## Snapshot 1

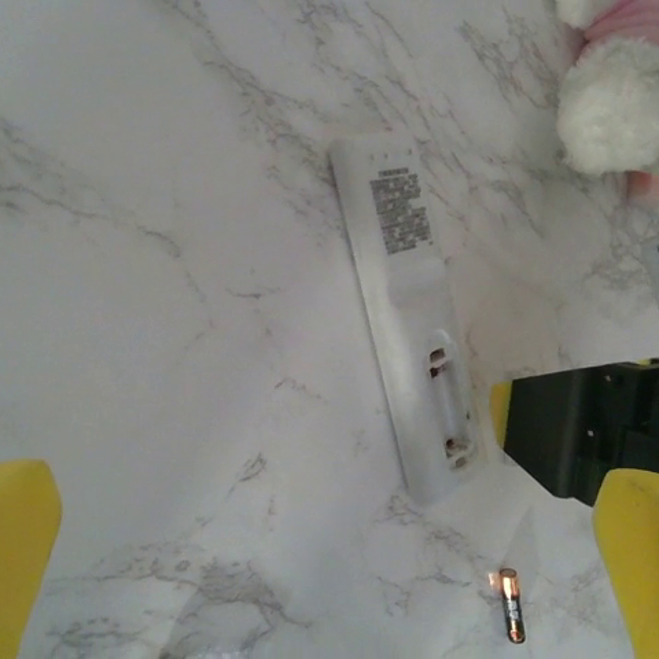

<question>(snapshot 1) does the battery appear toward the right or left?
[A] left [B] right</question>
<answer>[B] right</answer>
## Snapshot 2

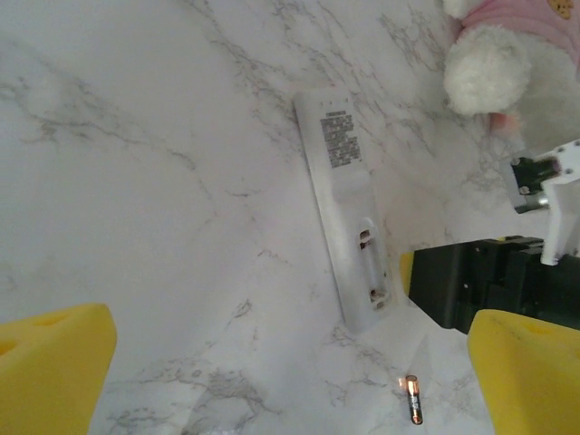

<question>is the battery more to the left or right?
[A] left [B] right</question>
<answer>[B] right</answer>
